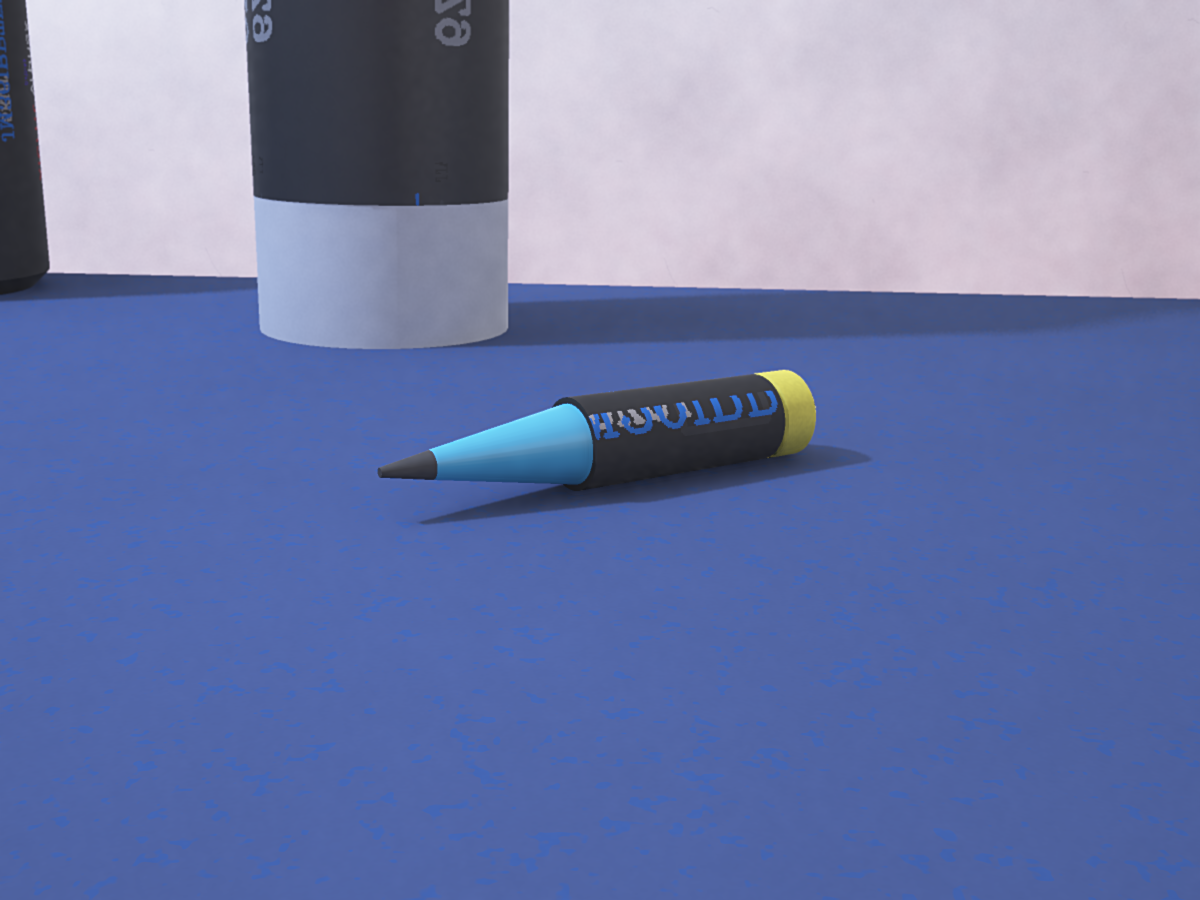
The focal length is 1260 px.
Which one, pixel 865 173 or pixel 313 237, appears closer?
pixel 313 237

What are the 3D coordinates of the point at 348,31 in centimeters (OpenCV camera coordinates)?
(-6.7, -11.1, 33.6)

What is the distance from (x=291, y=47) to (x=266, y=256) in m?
0.060

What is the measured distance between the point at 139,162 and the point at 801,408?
20.61 inches

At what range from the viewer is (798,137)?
26.04 inches

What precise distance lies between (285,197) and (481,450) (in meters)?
0.170

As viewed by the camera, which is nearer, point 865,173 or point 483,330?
point 483,330

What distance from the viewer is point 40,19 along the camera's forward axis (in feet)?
2.121

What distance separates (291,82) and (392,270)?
0.187ft

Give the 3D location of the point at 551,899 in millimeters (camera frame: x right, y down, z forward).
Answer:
(-4, 40, 112)

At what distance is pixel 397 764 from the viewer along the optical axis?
5.27 inches

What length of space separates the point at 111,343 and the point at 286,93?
8.6 centimetres

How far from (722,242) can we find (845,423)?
404 mm

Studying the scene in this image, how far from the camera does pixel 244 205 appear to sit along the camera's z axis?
2.201 ft

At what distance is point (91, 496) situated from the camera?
22.1 cm

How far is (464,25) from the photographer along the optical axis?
0.347 meters

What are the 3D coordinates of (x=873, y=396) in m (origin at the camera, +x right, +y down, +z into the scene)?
(0.068, -0.013, 0.313)

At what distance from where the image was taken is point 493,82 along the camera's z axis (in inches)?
14.21

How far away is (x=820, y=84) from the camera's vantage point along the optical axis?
0.654 meters

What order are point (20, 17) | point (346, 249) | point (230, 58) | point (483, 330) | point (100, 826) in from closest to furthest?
point (100, 826), point (346, 249), point (483, 330), point (20, 17), point (230, 58)

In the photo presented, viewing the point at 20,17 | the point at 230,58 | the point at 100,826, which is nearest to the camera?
the point at 100,826

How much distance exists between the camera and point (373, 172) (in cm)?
34.5

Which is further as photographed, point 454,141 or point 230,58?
point 230,58
